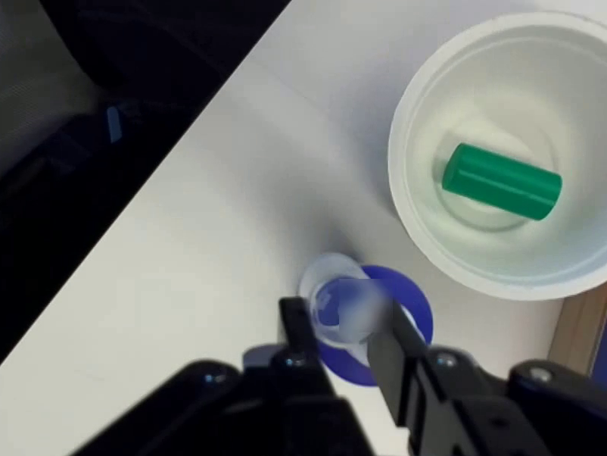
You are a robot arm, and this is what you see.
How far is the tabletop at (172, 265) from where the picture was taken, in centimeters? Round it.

~38 cm.

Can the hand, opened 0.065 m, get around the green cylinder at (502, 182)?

Yes.

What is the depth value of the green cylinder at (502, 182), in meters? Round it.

~0.33 m.

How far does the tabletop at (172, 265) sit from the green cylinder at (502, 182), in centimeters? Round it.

~21 cm.

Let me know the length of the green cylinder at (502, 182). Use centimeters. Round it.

~7 cm.

